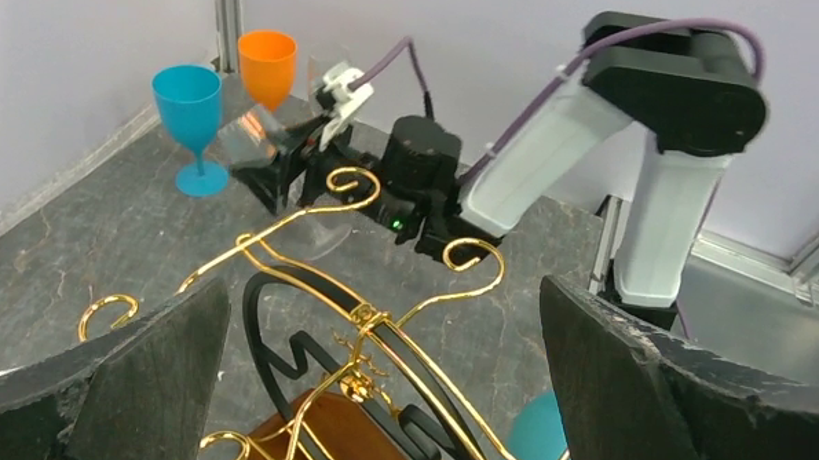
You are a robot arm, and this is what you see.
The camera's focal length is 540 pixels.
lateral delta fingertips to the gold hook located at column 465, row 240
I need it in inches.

3.0 inches to the right

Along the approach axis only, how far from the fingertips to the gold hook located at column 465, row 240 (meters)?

0.228 meters

